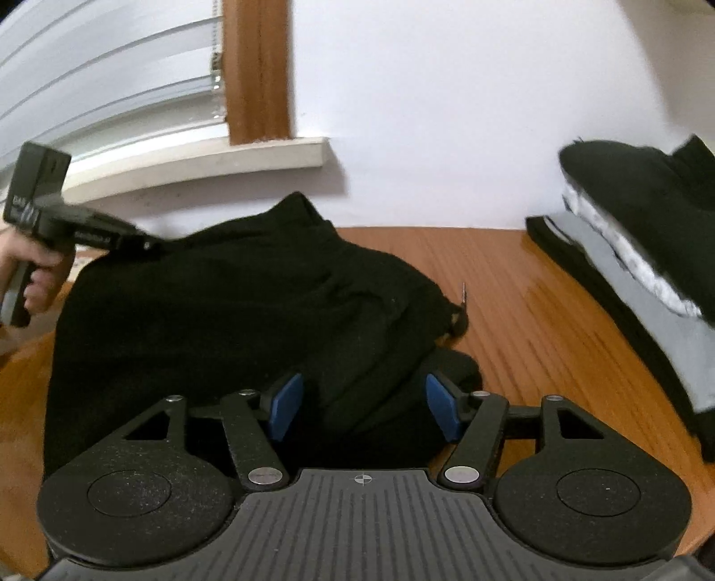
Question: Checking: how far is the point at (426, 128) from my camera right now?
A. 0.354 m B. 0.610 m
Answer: A. 0.354 m

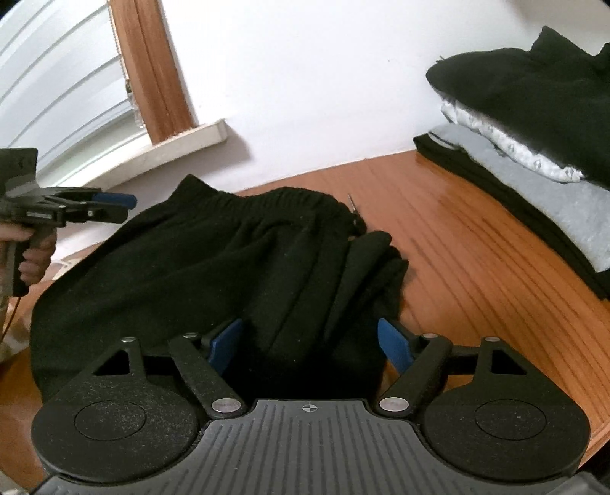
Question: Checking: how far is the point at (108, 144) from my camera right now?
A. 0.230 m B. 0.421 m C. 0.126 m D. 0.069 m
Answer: B. 0.421 m

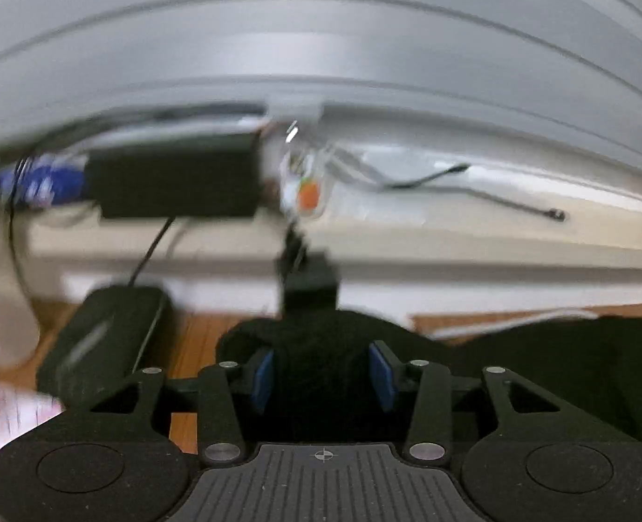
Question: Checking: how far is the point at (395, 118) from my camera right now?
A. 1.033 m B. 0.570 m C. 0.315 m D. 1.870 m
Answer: C. 0.315 m

